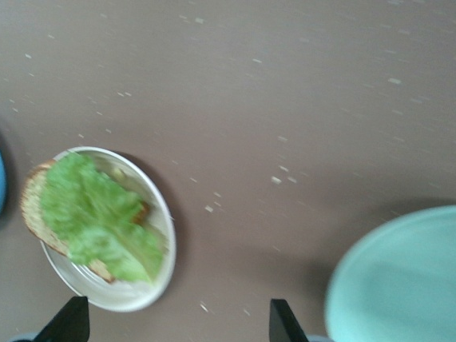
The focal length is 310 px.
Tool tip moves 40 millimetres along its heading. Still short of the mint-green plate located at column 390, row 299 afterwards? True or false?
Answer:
true
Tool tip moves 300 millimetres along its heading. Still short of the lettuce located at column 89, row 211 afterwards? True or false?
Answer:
false
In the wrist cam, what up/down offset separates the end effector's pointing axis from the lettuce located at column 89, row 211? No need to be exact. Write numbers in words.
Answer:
up by twenty-one millimetres
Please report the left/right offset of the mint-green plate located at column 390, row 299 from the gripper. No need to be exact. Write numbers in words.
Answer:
right by one hundred seventy-six millimetres
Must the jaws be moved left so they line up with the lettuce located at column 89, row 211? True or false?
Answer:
true
